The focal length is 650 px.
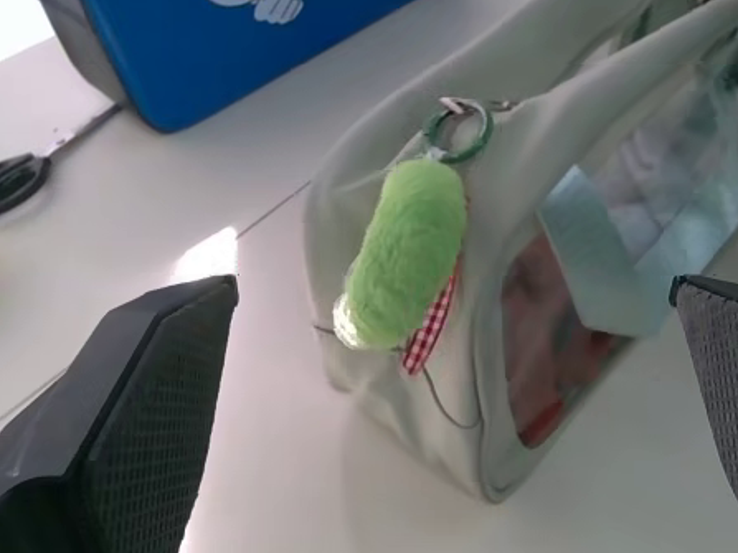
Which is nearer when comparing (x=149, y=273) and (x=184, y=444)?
(x=184, y=444)

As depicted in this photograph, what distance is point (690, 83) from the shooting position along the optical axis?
0.271 m

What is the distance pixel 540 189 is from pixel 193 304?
0.440 ft

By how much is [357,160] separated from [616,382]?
0.167m

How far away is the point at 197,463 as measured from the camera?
84 millimetres

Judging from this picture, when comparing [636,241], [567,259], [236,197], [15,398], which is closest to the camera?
[567,259]

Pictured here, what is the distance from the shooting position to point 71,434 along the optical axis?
0.204 feet

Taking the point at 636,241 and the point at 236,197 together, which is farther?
the point at 236,197

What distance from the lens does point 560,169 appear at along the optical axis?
0.195 metres

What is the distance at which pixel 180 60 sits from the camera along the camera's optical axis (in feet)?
1.507

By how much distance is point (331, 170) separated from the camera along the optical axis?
0.714 feet

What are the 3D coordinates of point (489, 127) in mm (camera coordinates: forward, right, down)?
(192, 36, -45)

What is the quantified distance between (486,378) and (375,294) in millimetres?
61

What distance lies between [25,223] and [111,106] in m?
0.137

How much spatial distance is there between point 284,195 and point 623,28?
0.768 feet

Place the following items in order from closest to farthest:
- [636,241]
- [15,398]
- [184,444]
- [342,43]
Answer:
[184,444], [636,241], [15,398], [342,43]

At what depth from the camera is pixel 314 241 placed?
224 millimetres

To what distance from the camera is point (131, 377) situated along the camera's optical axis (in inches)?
2.73

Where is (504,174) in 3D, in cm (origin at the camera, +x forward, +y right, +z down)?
(18.9, 4.0, -3.0)

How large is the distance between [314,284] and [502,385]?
76 millimetres

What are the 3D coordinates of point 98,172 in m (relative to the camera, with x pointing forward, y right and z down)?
(0.476, -0.196, -0.076)

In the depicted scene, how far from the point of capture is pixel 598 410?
290 millimetres

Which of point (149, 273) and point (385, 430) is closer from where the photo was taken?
point (385, 430)
